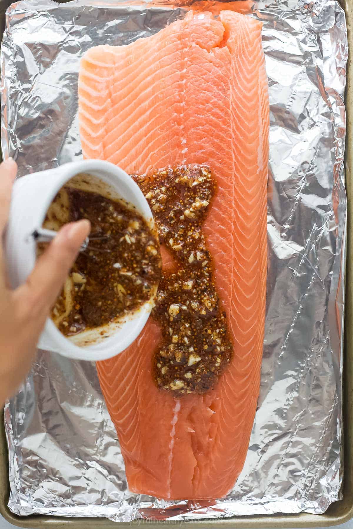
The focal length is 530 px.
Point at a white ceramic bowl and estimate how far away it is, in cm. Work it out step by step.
Position in the image: (25, 247)
Edge pixels: (54, 169), (92, 359)
Size in pixels = √((92 − 54)² + (359 − 169)²) = 194 px
Real size ≈ 12.1 cm
Depth = focal length × real size / size in pixels = 530 × 12.1 / 194 = 33.1 cm
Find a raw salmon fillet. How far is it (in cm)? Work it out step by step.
Position in the image: (227, 136)
Edge pixels: (190, 14), (194, 495)
Size in pixels = √((194 − 190)² + (495 − 14)²) = 481 px
Real size ≈ 39.6 cm
Depth = focal length × real size / size in pixels = 530 × 39.6 / 481 = 43.6 cm
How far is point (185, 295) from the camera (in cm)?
42.7
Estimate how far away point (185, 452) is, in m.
0.437
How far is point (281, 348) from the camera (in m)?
0.494
